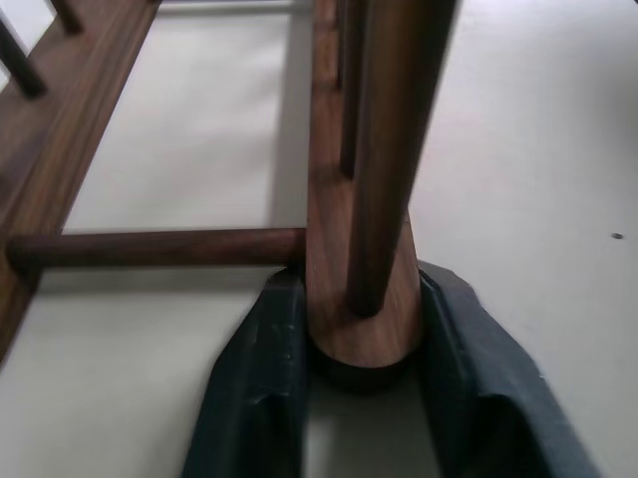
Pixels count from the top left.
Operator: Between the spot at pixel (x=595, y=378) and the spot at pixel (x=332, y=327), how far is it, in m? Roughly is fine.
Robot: 0.06 metres
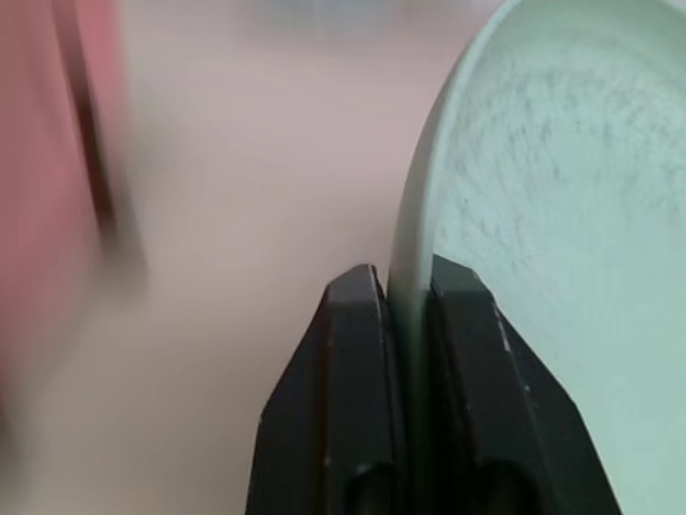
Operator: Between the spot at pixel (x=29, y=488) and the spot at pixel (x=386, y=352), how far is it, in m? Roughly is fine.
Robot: 0.14 metres
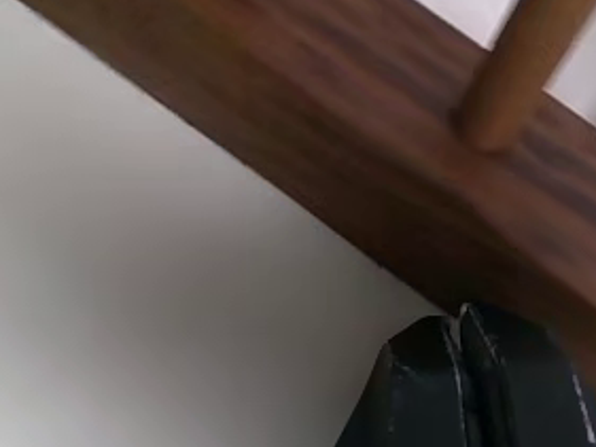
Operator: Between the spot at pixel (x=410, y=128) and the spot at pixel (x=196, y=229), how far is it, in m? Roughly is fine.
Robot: 0.03 metres
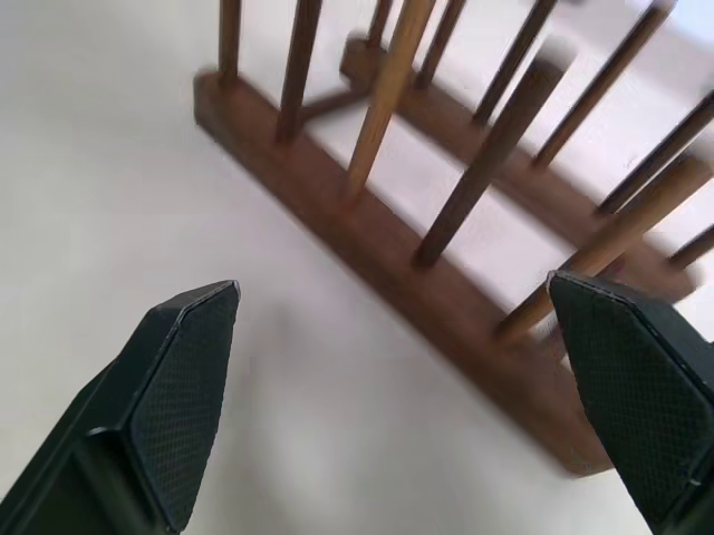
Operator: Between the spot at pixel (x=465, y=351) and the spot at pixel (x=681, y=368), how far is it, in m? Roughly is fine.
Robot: 0.09 metres
